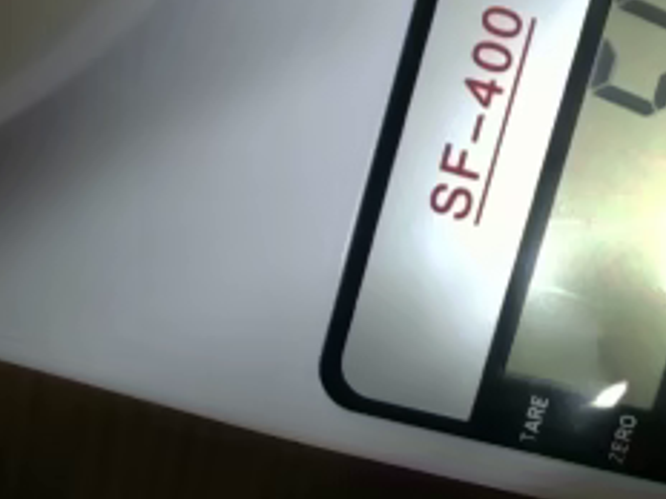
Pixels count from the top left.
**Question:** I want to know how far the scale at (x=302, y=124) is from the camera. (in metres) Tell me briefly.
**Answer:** The z-distance from the camera to the scale at (x=302, y=124) is 0.099 metres.

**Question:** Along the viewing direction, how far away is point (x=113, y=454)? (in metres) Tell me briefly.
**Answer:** Point (x=113, y=454) has a depth from the camera of 0.130 metres.

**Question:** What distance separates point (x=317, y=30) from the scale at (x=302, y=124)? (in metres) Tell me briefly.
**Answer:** The actual distance between point (x=317, y=30) and the scale at (x=302, y=124) is close to 0.010 metres.

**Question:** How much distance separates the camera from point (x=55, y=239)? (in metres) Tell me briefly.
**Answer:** The range from the camera to point (x=55, y=239) is 0.104 metres.

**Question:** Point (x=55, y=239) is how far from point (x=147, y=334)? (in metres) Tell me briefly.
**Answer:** In the real scene, point (x=147, y=334) and point (x=55, y=239) are separated by 0.013 metres, point to point.

